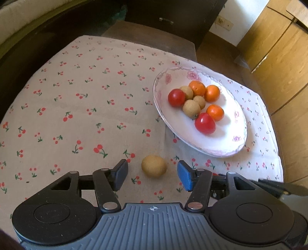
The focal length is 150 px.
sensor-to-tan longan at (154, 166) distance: 148 millimeters.
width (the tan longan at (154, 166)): 29 millimeters.
